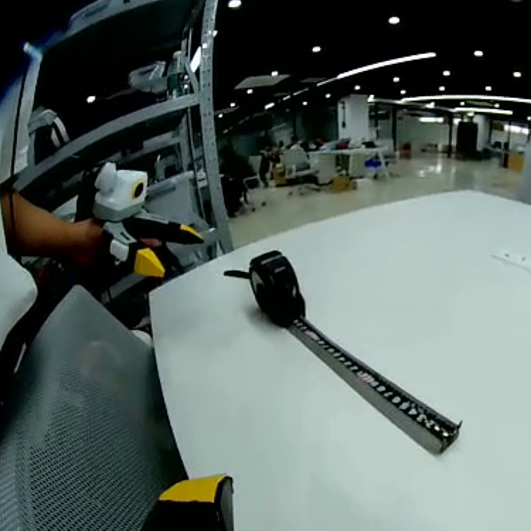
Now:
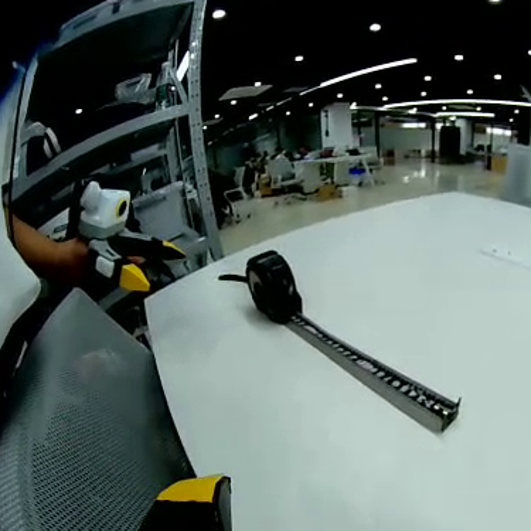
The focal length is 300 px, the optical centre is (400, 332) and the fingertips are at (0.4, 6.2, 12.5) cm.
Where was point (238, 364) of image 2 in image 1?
[238, 369]
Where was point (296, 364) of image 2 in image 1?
[297, 370]
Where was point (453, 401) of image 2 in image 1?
[454, 422]
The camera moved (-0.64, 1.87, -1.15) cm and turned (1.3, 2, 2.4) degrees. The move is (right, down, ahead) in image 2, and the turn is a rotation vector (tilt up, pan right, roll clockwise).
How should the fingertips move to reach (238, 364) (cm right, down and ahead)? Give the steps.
Match in image 1: (238, 369)
Lens distortion: significant, but it mostly cancels in the depth
Without the rotation = (238, 369) rotated by (-1.3, -2, -2.4) degrees = (226, 384)
Parallax in y = 384 − 364 = 20 px
Pixels from centre = 384 − 332 = 52 px
Depth = (focal length × move down − pixels from centre × move ahead) / parallax = (300 × 1.87 − 52 × (-1.15)) / 20 = (561 − (-59.8)) / 20 = 620.8 / 20 = 31.0 cm
Right of the camera ≈ -18.6 cm
Down from the camera ≈ 3.7 cm
From the fingertips = (right, down, depth) − fingertips = (-18.6, 3.7, 31.0) − (0.4, 6.2, 12.5) = (-19.0, -2.5, 18.5) cm
Between the fingers? no
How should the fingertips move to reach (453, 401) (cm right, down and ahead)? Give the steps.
Match in image 1: (454, 422)
Lens distortion: small
Without the rotation = (454, 422) rotated by (-1.3, -2, -2.4) degrees = (447, 427)
Parallax in y = 427 − 401 = 26 px
Pixels from centre = 427 − 332 = 95 px
Depth = (focal length × move down − pixels from centre × move ahead) / parallax = (300 × 1.87 − 95 × (-1.15)) / 26 = (561 − (-109.25)) / 26 = 670.25 / 26 = 25.8 cm
Right of the camera ≈ 4.7 cm
Down from the camera ≈ 6.0 cm
From the fingertips = (right, down, depth) − fingertips = (4.7, 6.0, 25.8) − (0.4, 6.2, 12.5) = (4.3, -0.2, 13.3) cm
Between the fingers? no
